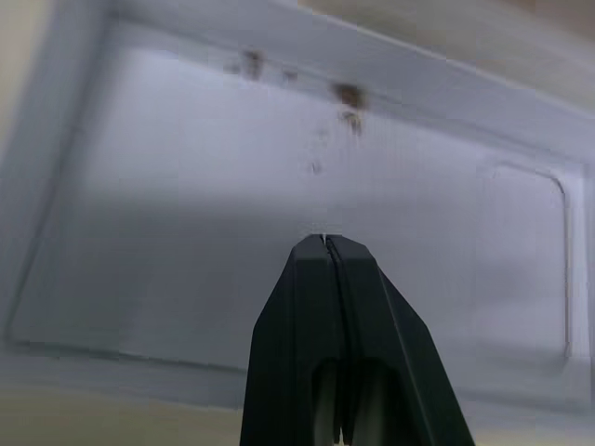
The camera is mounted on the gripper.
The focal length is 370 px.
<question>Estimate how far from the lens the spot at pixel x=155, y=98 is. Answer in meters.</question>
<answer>0.104 m</answer>
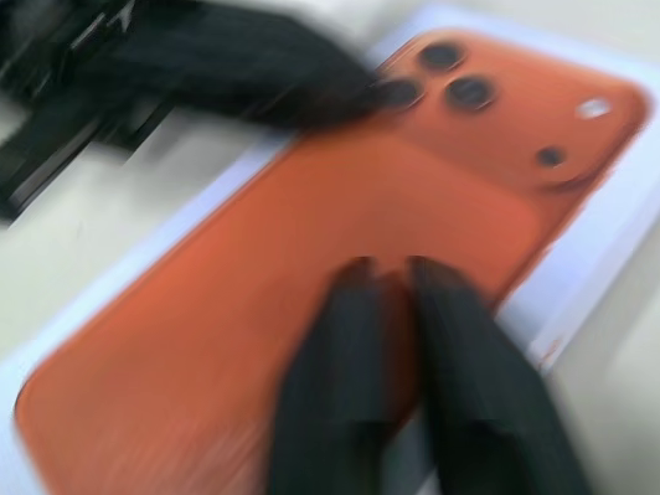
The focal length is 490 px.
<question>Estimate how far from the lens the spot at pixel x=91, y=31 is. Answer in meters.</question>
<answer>0.118 m</answer>
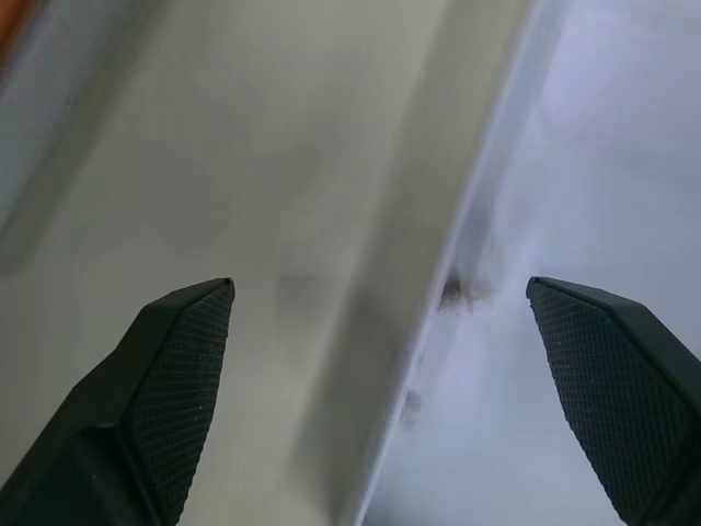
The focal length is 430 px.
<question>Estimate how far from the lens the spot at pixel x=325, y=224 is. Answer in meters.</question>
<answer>0.121 m</answer>
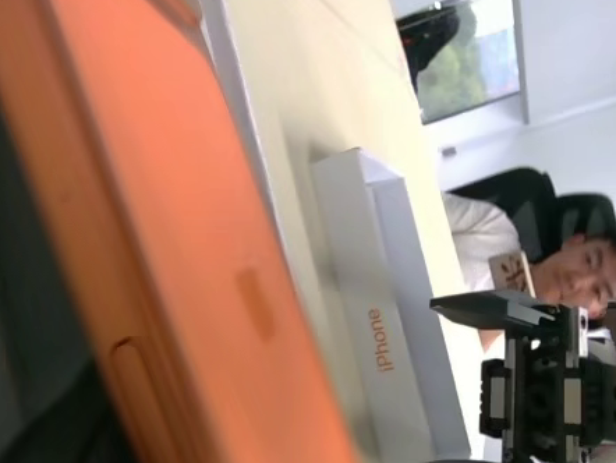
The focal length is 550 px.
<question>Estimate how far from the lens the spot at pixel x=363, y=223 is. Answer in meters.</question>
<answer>0.267 m</answer>
